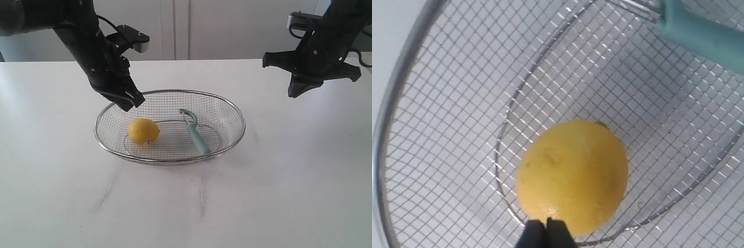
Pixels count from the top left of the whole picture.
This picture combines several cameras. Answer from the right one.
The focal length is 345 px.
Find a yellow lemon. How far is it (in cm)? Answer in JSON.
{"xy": [573, 176], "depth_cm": 16.1}
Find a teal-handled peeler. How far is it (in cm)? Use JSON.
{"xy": [717, 39], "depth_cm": 18.4}
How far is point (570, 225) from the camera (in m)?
0.168
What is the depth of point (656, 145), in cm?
21.9
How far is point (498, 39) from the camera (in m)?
0.205
